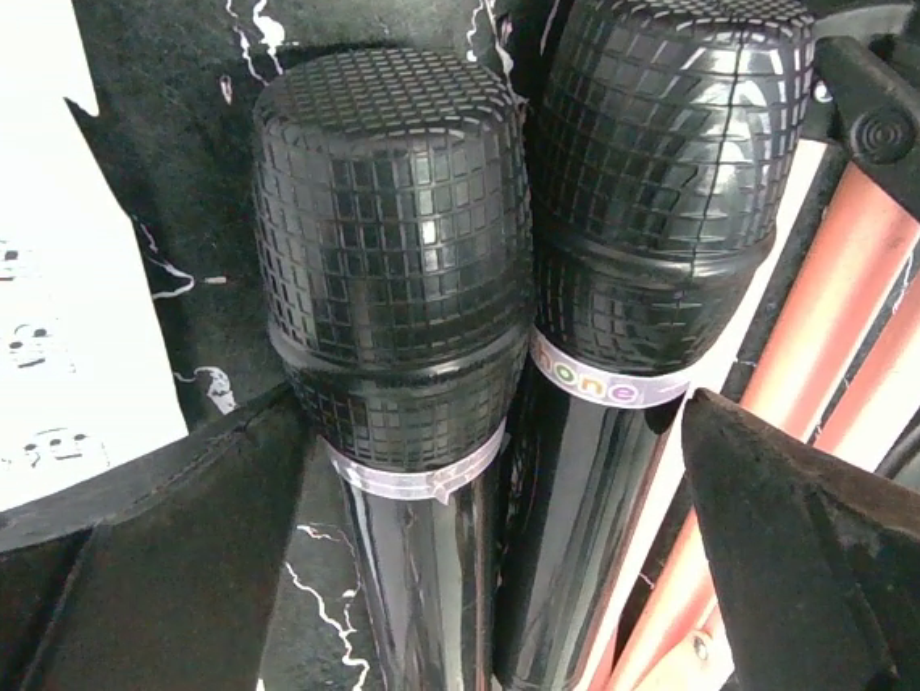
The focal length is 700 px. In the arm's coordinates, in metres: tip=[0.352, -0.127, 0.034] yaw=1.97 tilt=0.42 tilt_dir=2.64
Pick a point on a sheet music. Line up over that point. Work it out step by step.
Sheet music: pixel (4, 388)
Where the gripper would land: (476, 354)
Gap right in the image ~ -0.091 m
Gap up in the image ~ 0.016 m (measured in the arm's xy plane; from this camera angle, the point appears below the landing spot)
Image right, in the arm's axes = (cos(yaw), sin(yaw)) = (cos(1.97), sin(1.97)) = (-0.389, 0.921)
Image up, in the arm's axes = (-sin(yaw), cos(yaw)) = (-0.921, -0.389)
Move = gap right * image right + gap up * image up = -0.091 * (-0.389, 0.921) + 0.016 * (-0.921, -0.389) = (0.021, -0.090) m
New position = tip + move = (0.352, -0.127) + (0.021, -0.090) = (0.373, -0.217) m
Length of the move = sqrt(0.021**2 + (-0.090)**2) = 0.092 m
Lined up before the move (within 0.02 m)? 0.092 >= 0.02, so no
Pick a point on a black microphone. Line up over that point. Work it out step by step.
Black microphone: pixel (389, 189)
Where the gripper would land: (476, 354)
Gap right in the image ~ -0.022 m
Gap up in the image ~ 0.063 m
Image right, in the arm's axes = (cos(yaw), sin(yaw)) = (cos(1.97), sin(1.97)) = (-0.389, 0.921)
Image up, in the arm's axes = (-sin(yaw), cos(yaw)) = (-0.921, -0.389)
Move = gap right * image right + gap up * image up = -0.022 * (-0.389, 0.921) + 0.063 * (-0.921, -0.389) = (-0.049, -0.045) m
New position = tip + move = (0.352, -0.127) + (-0.049, -0.045) = (0.303, -0.172) m
Length of the move = sqrt((-0.049)**2 + (-0.045)**2) = 0.067 m
Lined up before the move (within 0.02 m)? 0.067 >= 0.02, so no
